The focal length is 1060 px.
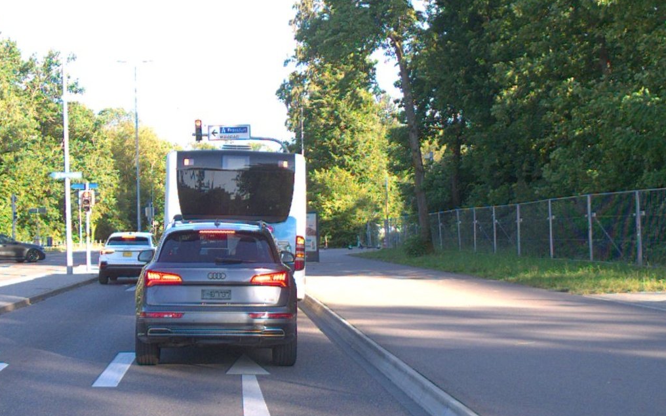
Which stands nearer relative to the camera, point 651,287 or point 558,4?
point 651,287

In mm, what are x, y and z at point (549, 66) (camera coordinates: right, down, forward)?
(7106, -4441, 35735)

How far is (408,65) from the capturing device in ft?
152

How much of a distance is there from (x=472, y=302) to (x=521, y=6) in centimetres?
1815

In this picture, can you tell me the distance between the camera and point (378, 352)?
12.8 meters

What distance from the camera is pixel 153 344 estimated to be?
11948mm

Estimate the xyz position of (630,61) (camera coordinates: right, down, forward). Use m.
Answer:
(9.25, -4.33, 34.05)

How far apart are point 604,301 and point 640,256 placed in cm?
879

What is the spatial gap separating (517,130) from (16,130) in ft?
138

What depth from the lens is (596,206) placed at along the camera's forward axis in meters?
31.9

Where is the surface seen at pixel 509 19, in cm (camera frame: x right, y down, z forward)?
(698, -718, 4319)

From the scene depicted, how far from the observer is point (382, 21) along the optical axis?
168ft

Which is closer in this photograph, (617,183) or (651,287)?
(651,287)

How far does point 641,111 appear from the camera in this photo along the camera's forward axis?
86.1ft

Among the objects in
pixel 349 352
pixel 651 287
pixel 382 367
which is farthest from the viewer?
pixel 651 287

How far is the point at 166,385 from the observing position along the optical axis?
10.6 meters

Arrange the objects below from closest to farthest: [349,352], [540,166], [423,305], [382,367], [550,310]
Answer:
1. [382,367]
2. [349,352]
3. [550,310]
4. [423,305]
5. [540,166]

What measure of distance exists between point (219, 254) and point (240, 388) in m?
1.80

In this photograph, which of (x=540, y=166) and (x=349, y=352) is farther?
(x=540, y=166)

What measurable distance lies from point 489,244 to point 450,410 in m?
33.6

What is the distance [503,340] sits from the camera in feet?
42.3

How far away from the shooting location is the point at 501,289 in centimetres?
2244

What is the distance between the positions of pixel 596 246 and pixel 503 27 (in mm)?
13493
